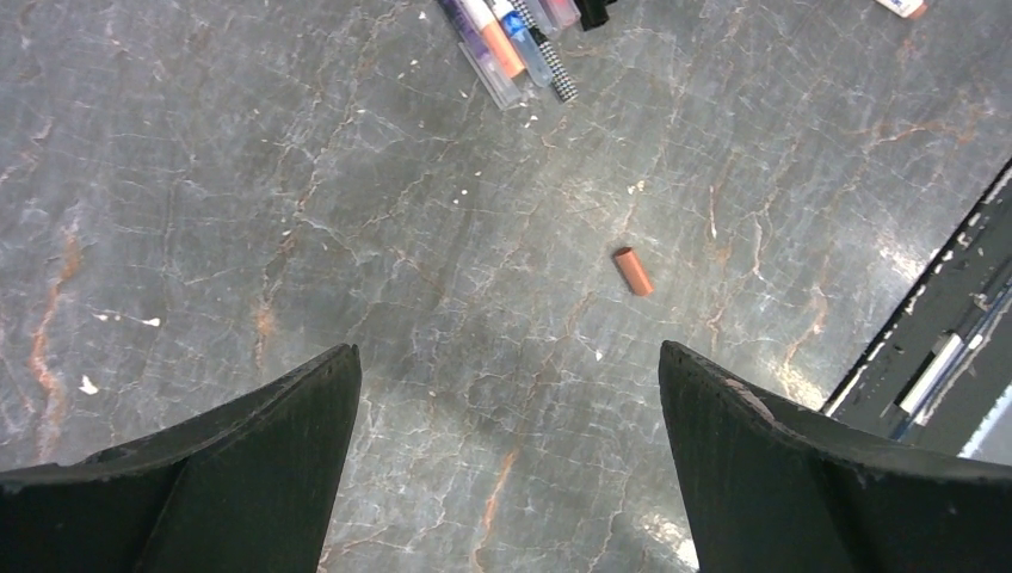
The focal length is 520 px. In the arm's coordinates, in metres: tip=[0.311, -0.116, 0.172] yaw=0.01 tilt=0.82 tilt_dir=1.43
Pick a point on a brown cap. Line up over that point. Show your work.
Brown cap: pixel (627, 262)
Going straight down, the gripper lands at: (466, 299)
Gap right in the picture ≈ 0.099 m
Gap up in the picture ≈ 0.022 m
Picture right, in the arm's axes = (cos(yaw), sin(yaw)) = (cos(0.01), sin(0.01)) = (1.000, 0.010)
Picture up, in the arm's axes = (-sin(yaw), cos(yaw)) = (-0.010, 1.000)
Move = gap right * picture right + gap up * picture up = 0.099 * (1.000, 0.010) + 0.022 * (-0.010, 1.000) = (0.099, 0.023) m
Target = tip + move = (0.311, -0.116) + (0.099, 0.023) = (0.410, -0.093) m
Length of the move = sqrt(0.099^2 + 0.023^2) = 0.102 m
Lined up already (within 0.02 m)? 0.102 >= 0.02, so no
